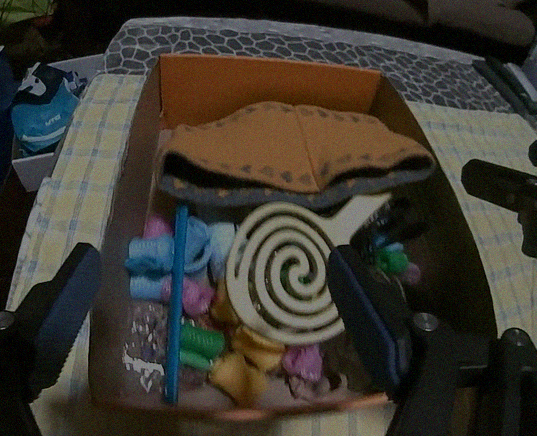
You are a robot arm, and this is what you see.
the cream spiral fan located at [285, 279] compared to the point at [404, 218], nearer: The cream spiral fan located at [285, 279].
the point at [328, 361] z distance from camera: 9.3 inches.
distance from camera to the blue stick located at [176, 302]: 8.5 inches.
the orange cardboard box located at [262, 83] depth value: 13.2 inches.
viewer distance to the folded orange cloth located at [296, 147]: 11.7 inches.
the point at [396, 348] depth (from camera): 3.1 inches.
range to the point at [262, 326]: 7.9 inches.
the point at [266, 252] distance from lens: 8.4 inches.
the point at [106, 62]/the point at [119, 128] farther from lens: The point at [106, 62].
